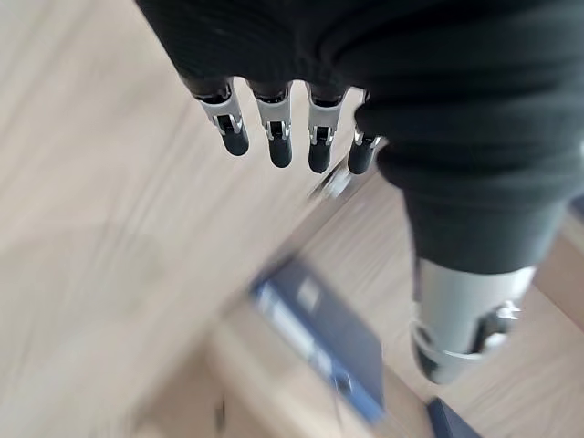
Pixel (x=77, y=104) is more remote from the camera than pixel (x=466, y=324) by 4.2 centimeters.
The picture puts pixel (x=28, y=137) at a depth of 11.4 centimeters.
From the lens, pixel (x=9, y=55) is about 9.4 centimeters away.
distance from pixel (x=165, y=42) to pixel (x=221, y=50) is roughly 1.6 centimeters
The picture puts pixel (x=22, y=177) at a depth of 12.2 centimeters.
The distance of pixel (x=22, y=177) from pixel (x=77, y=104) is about 4.0 centimeters.
